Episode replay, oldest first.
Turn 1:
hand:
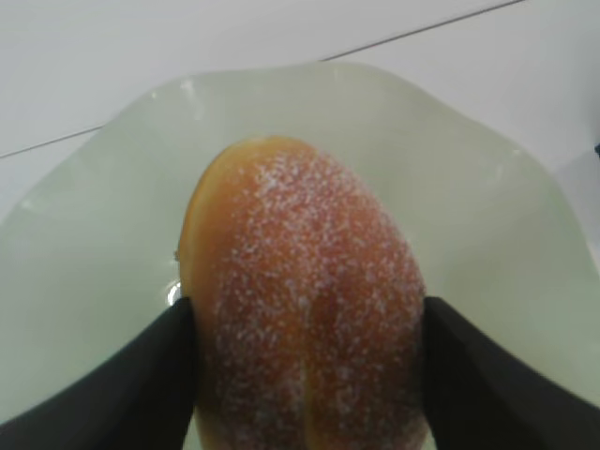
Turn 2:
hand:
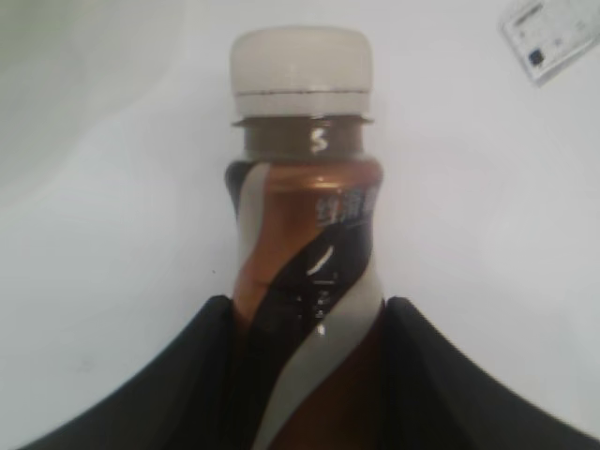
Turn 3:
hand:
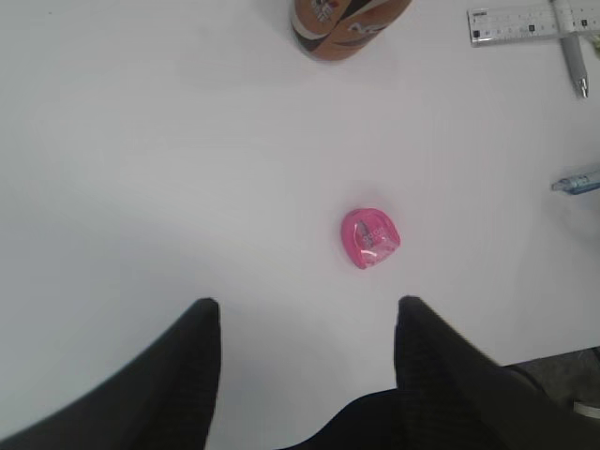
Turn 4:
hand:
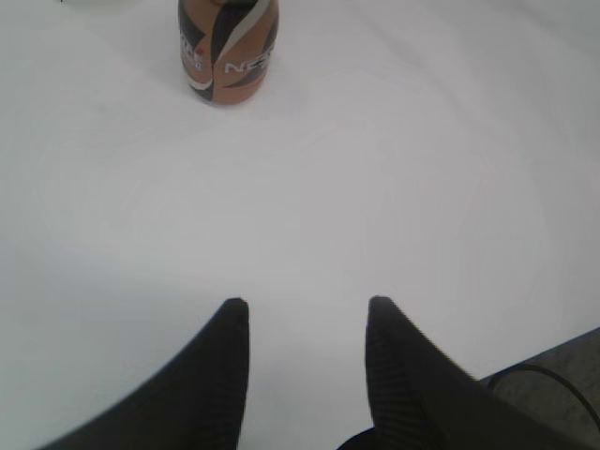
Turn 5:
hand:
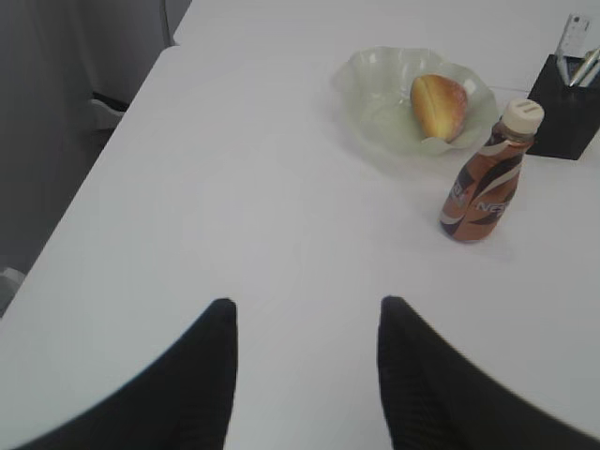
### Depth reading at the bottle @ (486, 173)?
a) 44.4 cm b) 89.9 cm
a)

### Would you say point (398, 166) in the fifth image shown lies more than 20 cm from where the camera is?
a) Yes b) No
a)

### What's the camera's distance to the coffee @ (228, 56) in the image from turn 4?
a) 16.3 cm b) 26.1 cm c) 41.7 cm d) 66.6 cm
b)

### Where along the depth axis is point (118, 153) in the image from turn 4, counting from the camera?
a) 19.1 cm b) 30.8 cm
b)

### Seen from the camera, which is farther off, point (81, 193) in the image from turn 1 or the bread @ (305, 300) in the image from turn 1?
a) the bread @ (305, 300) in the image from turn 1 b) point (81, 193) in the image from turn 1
b)

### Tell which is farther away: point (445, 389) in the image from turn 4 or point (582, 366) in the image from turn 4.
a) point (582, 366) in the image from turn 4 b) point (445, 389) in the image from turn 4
a)

